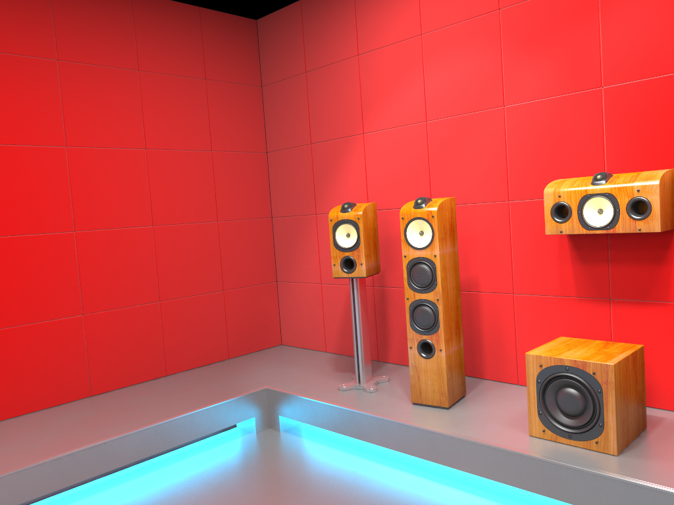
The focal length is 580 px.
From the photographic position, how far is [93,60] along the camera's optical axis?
11.6ft

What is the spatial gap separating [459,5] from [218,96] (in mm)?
1816

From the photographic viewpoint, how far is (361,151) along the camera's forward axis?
3807 millimetres

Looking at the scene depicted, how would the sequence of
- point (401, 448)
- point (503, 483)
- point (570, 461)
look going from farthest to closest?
point (401, 448), point (503, 483), point (570, 461)

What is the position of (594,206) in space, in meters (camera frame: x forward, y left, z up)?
(2.59, -1.14, 0.20)

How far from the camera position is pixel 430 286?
2.85 meters

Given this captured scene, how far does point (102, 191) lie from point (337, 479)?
2.20 meters

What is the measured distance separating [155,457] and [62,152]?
1.82m

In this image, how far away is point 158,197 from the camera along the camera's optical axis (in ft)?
12.6

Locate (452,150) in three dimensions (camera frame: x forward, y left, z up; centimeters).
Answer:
(332, -66, 58)

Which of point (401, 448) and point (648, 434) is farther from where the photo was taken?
point (401, 448)

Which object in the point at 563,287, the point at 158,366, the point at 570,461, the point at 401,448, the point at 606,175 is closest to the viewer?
the point at 570,461

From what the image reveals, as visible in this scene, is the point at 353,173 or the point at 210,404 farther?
the point at 353,173

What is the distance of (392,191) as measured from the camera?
3.66 m

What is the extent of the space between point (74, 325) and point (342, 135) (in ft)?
6.74

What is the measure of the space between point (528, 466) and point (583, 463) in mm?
211

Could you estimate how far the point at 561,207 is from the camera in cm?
273

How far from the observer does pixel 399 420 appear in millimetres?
2765

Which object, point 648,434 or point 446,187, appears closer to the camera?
point 648,434

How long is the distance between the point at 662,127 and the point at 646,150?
0.12m

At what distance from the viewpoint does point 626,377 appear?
7.54ft

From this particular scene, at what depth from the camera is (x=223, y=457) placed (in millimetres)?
3105

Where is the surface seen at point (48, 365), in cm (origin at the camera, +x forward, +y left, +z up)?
(335, 166, -65)
